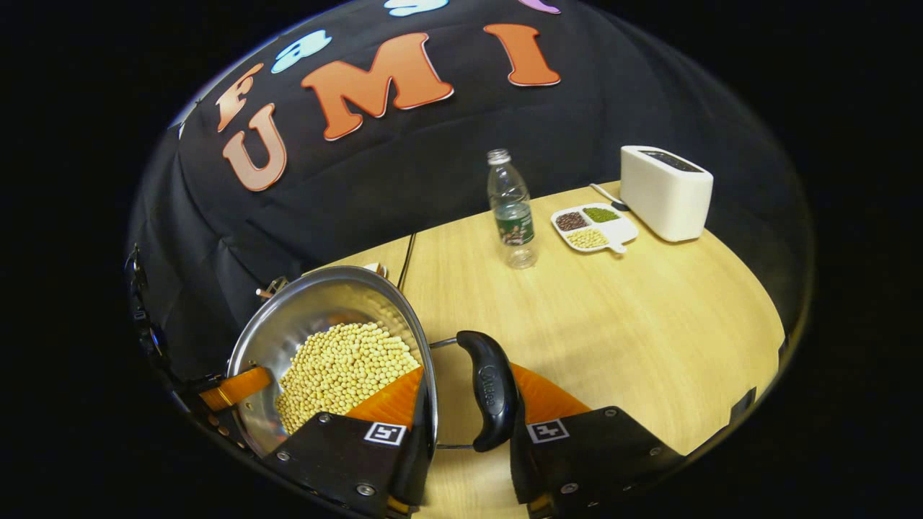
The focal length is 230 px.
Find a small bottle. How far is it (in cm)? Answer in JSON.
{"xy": [508, 192], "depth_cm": 29.1}
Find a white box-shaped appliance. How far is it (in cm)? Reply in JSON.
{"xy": [649, 195], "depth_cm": 30.1}
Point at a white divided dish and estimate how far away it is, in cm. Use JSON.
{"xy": [620, 231], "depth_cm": 34.8}
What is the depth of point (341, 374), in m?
0.172
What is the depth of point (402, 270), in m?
0.461
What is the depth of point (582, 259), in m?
0.351
